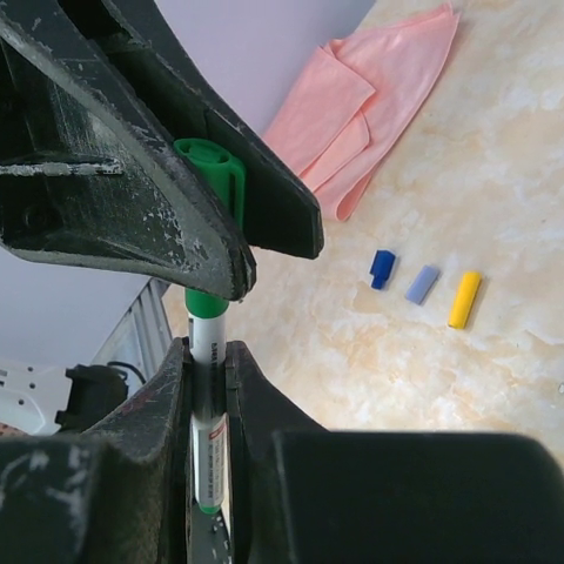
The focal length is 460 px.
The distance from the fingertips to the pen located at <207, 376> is 2.8 centimetres.
